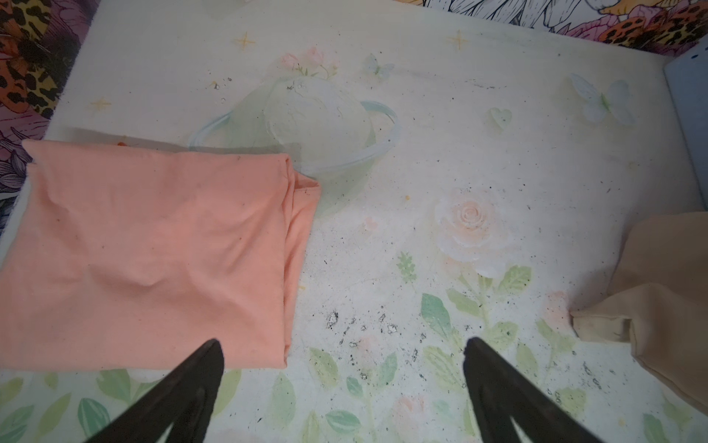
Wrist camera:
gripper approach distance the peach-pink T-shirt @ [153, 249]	15.7 cm.
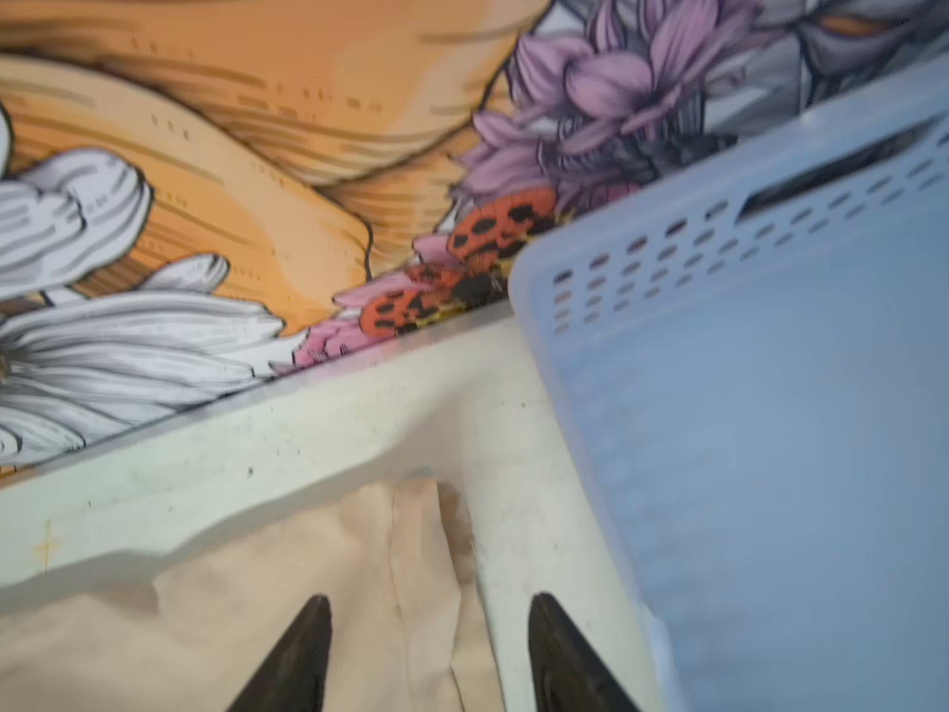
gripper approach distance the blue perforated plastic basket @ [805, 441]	9.0 cm.
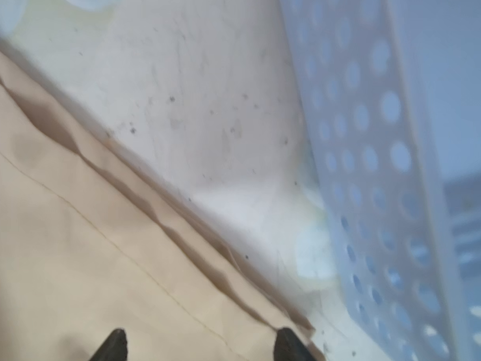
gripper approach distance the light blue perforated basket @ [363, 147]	3.4 cm.
